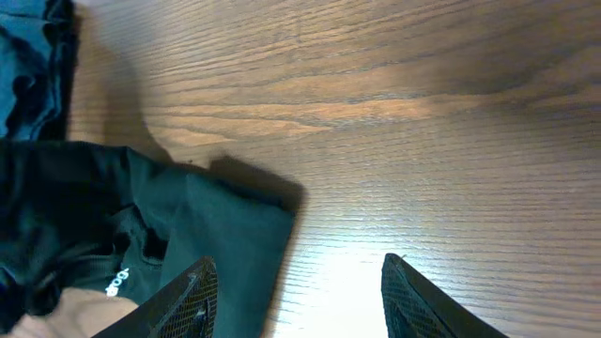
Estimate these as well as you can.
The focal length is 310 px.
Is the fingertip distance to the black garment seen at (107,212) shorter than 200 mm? nope
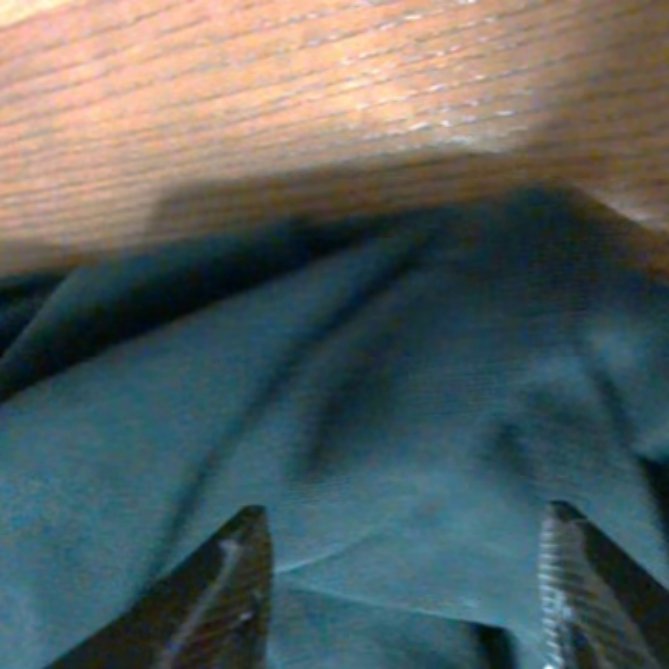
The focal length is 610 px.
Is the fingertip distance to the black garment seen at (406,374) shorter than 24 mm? nope
